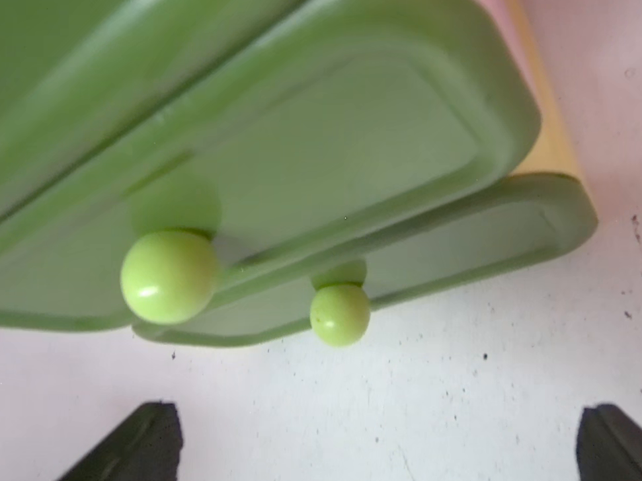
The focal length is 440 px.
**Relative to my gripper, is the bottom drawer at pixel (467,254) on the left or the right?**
right

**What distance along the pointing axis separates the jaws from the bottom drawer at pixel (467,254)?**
7.3 cm

